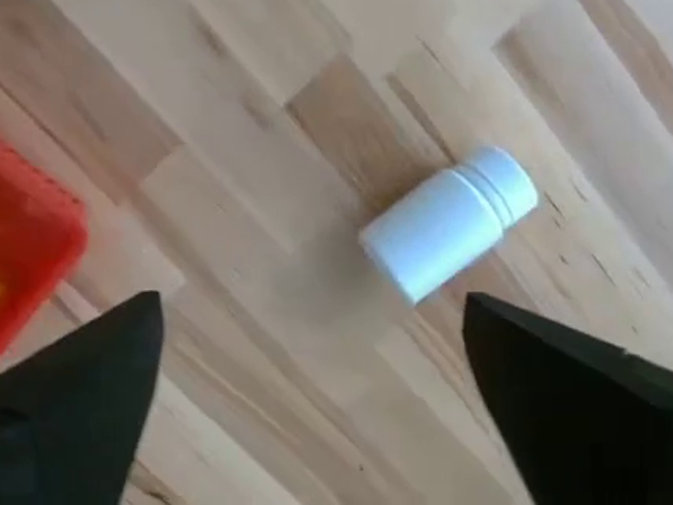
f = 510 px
- Hey, how wide's the white bottle at pixel (446, 223)? Roughly is fine.
- The white bottle at pixel (446, 223): about 4 centimeters.
- how long the white bottle at pixel (446, 223) in real life
Roughly is fine.
- I'd put the white bottle at pixel (446, 223) at 7 centimeters.
